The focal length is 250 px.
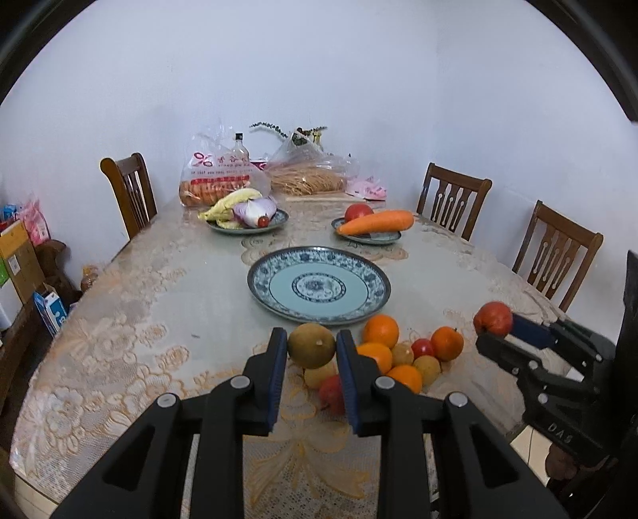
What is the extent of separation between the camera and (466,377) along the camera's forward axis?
186mm

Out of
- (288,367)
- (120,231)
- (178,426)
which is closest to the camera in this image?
(178,426)

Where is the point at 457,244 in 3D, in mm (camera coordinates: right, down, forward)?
(371, -71, 521)

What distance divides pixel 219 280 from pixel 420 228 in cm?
51.4

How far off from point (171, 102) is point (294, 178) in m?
0.861

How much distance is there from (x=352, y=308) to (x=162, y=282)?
25.2cm

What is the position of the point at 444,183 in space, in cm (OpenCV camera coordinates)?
(74.0, -48.2, 111.1)

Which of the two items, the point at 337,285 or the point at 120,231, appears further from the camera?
the point at 120,231

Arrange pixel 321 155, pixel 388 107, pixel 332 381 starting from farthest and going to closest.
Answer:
pixel 388 107, pixel 321 155, pixel 332 381

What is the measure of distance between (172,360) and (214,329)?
2.20 inches

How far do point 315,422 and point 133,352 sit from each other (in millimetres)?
181

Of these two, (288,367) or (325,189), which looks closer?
(288,367)

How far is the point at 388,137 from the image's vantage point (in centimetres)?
129.4

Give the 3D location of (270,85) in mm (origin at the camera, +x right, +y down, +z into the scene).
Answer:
(-197, -968, 978)

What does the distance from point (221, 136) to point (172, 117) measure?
44.9 cm

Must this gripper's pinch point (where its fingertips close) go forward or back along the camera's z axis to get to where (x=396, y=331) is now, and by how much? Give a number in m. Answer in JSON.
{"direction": "forward", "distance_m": 0.075}

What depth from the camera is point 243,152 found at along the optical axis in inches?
33.60

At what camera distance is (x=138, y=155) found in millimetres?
798

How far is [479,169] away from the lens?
1.059 m

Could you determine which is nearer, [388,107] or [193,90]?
[193,90]

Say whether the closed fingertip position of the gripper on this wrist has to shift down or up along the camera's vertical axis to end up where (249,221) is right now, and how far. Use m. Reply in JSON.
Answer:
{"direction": "up", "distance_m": 0.130}

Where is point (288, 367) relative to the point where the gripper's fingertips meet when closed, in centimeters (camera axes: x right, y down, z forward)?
(-1.6, 4.6, 6.8)

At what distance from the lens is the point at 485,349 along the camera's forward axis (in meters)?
0.131

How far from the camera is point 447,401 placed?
62 millimetres

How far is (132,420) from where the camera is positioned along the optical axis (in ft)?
0.409

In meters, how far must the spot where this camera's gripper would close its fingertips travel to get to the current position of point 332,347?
0.022

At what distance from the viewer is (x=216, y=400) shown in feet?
0.215
